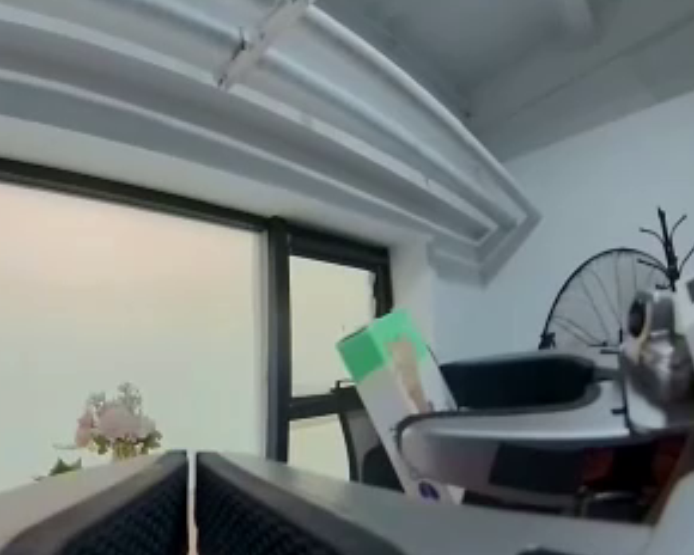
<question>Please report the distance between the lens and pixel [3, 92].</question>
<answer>Roughly 2.1ft.</answer>
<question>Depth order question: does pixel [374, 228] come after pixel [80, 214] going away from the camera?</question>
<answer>Yes</answer>
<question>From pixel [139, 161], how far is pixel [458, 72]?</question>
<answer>I get 9.6ft.</answer>
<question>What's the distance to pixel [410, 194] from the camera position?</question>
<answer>It's about 7.1ft away.</answer>
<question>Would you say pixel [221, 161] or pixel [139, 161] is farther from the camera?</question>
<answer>My answer is pixel [221, 161].</answer>
